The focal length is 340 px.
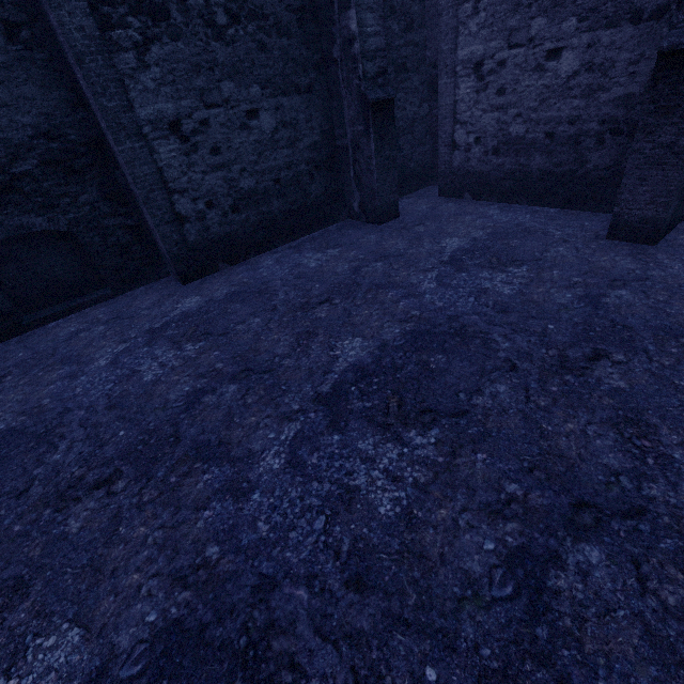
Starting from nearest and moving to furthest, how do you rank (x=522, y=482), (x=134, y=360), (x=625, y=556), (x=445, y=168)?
1. (x=625, y=556)
2. (x=522, y=482)
3. (x=134, y=360)
4. (x=445, y=168)

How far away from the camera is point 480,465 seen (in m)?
2.60

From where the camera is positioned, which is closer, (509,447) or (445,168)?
(509,447)

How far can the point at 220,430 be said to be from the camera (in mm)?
3326

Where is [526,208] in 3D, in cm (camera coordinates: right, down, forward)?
(370, -267, 686)

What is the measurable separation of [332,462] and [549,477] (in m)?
1.61

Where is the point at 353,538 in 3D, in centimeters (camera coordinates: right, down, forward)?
(8, 133, 232)

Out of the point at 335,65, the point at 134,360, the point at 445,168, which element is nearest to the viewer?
the point at 134,360

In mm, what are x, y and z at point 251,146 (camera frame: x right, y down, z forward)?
(-1669, -3605, 6320)

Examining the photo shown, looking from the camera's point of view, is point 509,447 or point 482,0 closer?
point 509,447

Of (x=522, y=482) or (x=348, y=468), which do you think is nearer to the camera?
(x=522, y=482)

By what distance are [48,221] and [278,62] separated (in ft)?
15.6

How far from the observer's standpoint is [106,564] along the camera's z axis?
96.3 inches

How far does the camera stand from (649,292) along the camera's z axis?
4.00m

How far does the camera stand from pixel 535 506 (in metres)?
2.30

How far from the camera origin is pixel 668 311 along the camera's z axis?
3670 mm

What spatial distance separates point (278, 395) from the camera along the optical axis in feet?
11.8

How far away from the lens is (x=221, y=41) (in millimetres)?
5453

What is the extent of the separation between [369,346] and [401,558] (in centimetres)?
227

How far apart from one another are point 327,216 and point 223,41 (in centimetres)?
345

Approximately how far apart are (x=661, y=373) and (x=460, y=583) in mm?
2610

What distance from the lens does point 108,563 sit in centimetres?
245

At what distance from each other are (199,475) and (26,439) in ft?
7.50
